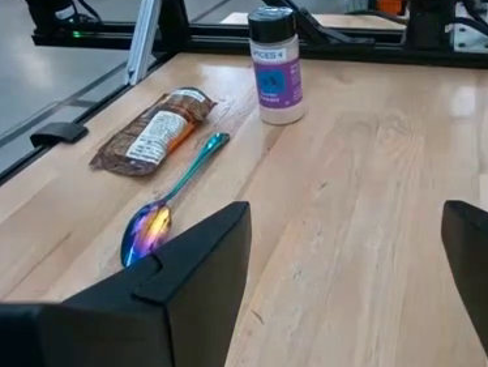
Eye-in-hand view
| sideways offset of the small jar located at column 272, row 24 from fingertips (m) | left: 0.04 |
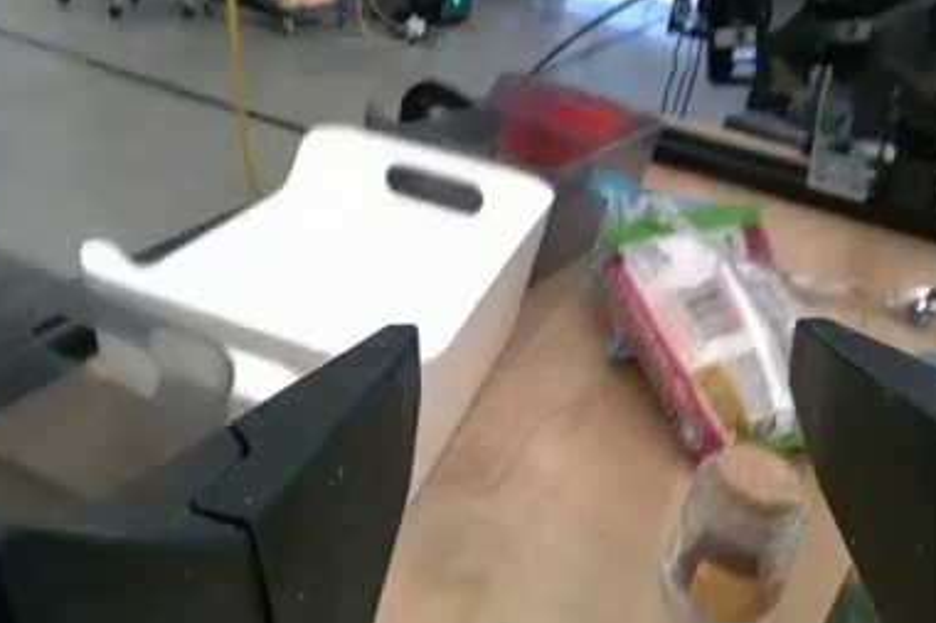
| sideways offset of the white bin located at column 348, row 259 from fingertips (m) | left: 0.11 |
